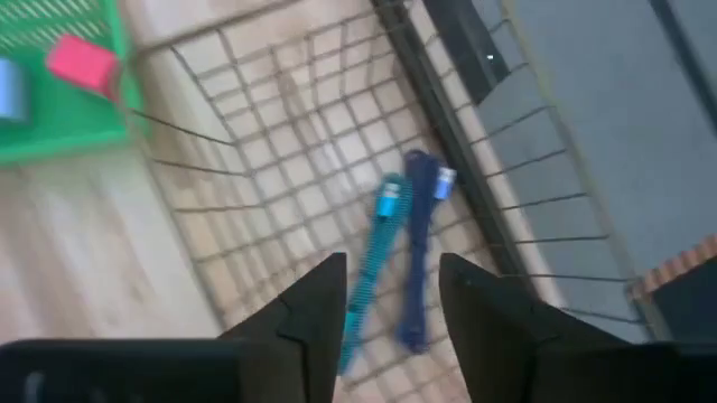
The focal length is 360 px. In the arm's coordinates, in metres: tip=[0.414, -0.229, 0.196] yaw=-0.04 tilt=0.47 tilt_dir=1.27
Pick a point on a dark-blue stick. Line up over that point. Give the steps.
Dark-blue stick: pixel (417, 252)
Spot straight below the gripper: (341, 248)
Gap right in the picture ~ 0.065 m
Gap up in the picture ~ -0.002 m
Picture right, in the arm's axes = (cos(yaw), sin(yaw)) = (cos(-0.04), sin(-0.04)) = (0.999, -0.040)
Picture up, in the arm's axes = (-sin(yaw), cos(yaw)) = (0.040, 0.999)
Move = gap right * picture right + gap up * picture up = 0.065 * (0.999, -0.040) + (-0.002) * (0.040, 0.999) = (0.065, -0.005) m
New position = tip + move = (0.414, -0.229) + (0.065, -0.005) = (0.479, -0.234) m
Distance to move = sqrt(0.065**2 + (-0.005)**2) = 0.065 m
Lined up before the move (within 0.02 m)? 0.065 >= 0.02, so no
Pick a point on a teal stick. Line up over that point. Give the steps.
Teal stick: pixel (375, 263)
Spot straight below the gripper: (341, 248)
Gap right in the picture ~ 0.028 m
Gap up in the picture ~ -0.012 m
Picture right, in the arm's axes = (cos(yaw), sin(yaw)) = (cos(-0.04), sin(-0.04)) = (0.999, -0.040)
Picture up, in the arm's axes = (-sin(yaw), cos(yaw)) = (0.040, 0.999)
Move = gap right * picture right + gap up * picture up = 0.028 * (0.999, -0.040) + (-0.012) * (0.040, 0.999) = (0.027, -0.013) m
New position = tip + move = (0.414, -0.229) + (0.027, -0.013) = (0.441, -0.242) m
Distance to move = sqrt(0.027**2 + (-0.013)**2) = 0.030 m
Lined up before the move (within 0.02 m)? 0.030 >= 0.02, so no
